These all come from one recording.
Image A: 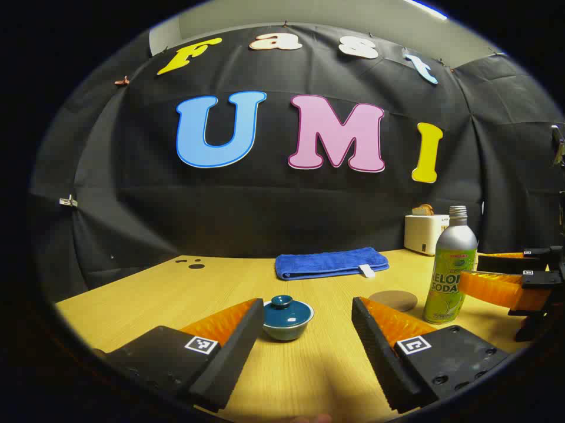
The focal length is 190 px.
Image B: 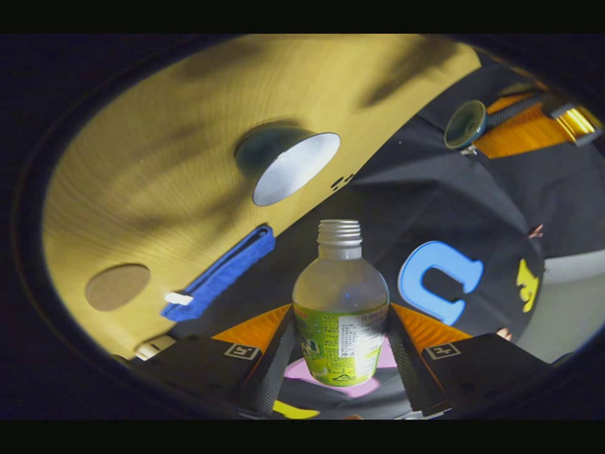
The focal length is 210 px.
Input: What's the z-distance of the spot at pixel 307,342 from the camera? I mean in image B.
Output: The camera is 11.3 cm from the spot at pixel 307,342.
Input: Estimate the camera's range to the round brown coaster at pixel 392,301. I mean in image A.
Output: 25.6 cm or so.
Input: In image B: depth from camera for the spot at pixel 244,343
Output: Its depth is about 8.8 cm.
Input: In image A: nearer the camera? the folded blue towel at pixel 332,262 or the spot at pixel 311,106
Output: That's the folded blue towel at pixel 332,262.
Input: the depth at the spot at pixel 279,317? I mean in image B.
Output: The spot at pixel 279,317 sits about 12.0 cm away.
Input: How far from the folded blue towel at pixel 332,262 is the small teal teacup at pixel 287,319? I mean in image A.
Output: Just about 33.0 cm.
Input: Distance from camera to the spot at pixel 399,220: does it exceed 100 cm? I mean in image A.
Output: no
